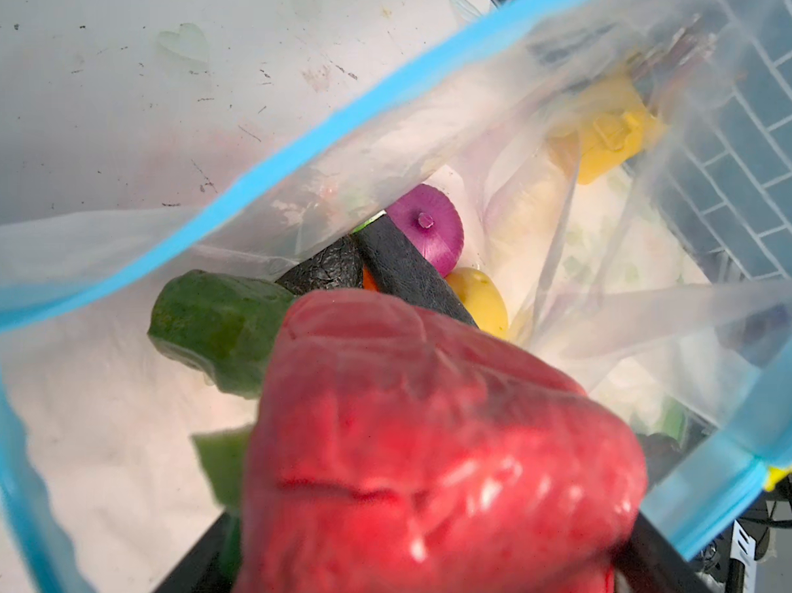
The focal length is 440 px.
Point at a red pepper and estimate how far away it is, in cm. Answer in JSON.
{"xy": [426, 450], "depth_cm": 6.1}
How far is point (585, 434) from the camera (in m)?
0.070
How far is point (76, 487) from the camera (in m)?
0.219
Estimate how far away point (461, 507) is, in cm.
6.1
